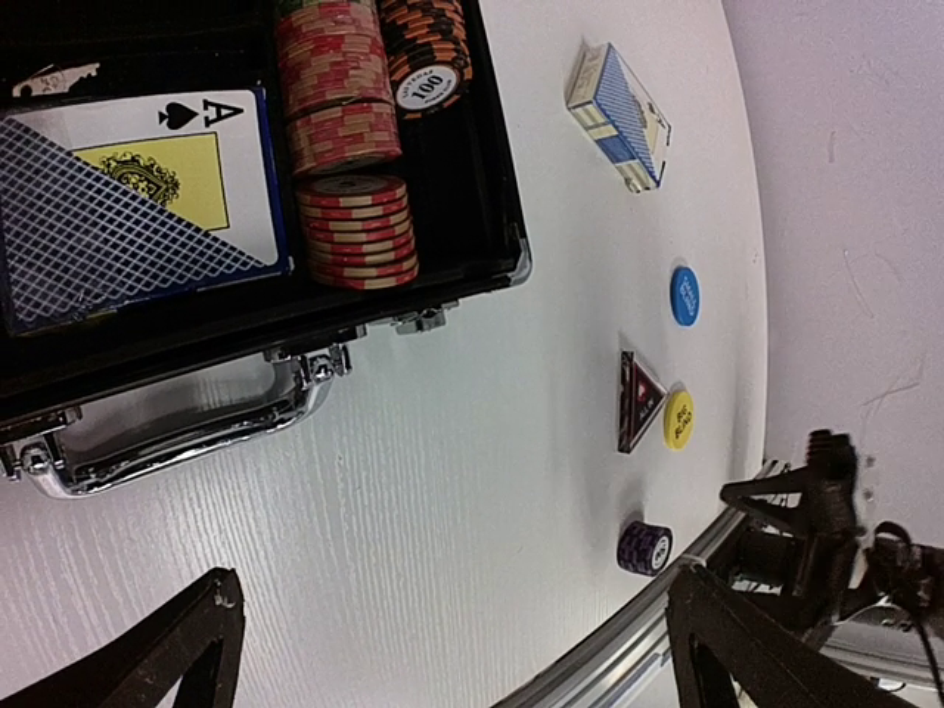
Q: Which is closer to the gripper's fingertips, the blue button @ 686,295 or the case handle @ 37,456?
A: The case handle
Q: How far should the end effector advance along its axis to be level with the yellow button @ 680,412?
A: 0.266 meters
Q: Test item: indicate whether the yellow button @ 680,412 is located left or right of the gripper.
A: Right
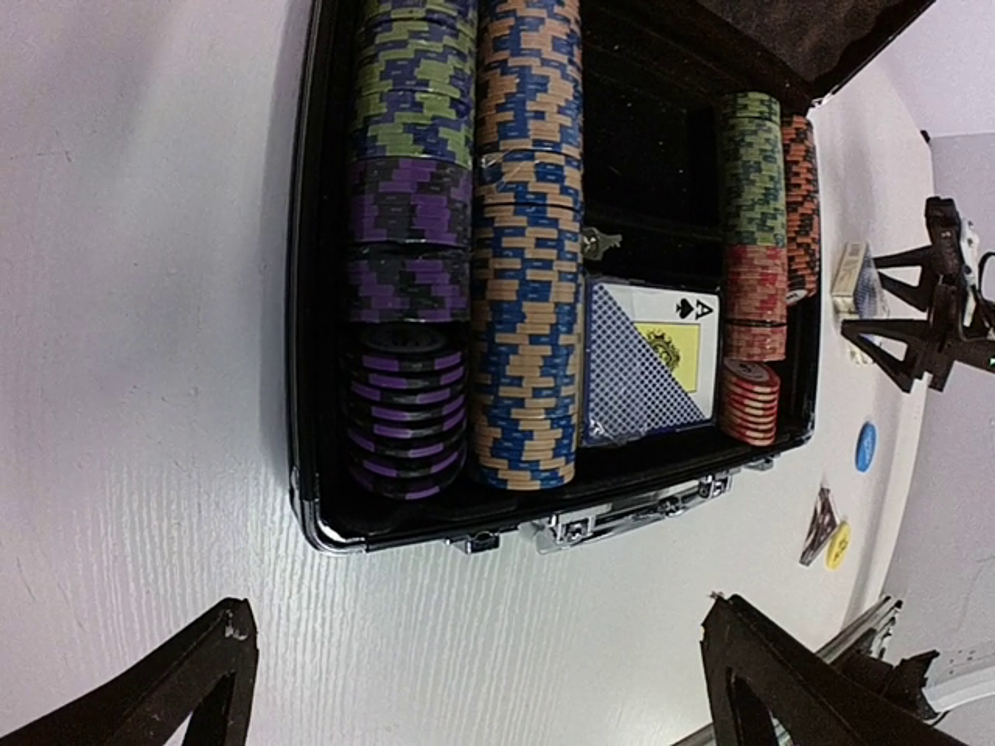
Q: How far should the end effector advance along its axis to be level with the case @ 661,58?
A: 0.179 meters
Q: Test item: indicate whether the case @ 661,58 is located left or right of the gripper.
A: Right
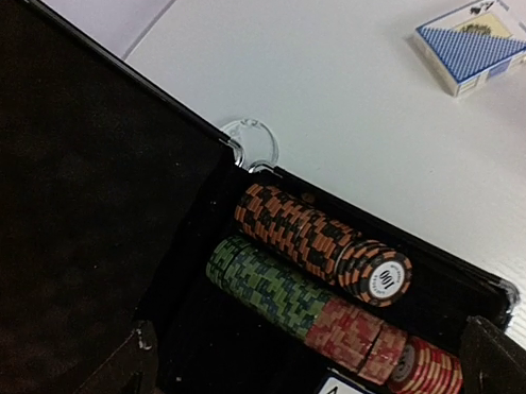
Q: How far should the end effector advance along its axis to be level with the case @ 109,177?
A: 0.124 meters
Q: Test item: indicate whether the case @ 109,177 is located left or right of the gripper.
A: Left
